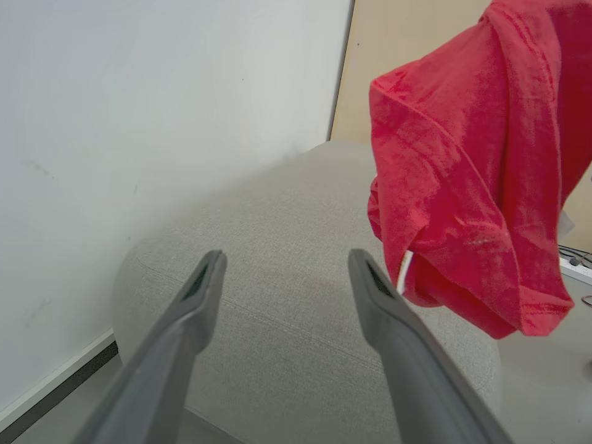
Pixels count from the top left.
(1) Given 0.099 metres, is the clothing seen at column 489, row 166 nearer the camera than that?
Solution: No.
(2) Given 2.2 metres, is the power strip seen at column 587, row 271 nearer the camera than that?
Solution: Yes.
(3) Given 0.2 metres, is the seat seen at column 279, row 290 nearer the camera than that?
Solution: No.
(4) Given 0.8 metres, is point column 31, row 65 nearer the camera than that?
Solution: Yes.
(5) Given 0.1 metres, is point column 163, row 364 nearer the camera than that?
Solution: Yes.
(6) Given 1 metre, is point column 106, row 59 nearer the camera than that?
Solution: Yes.
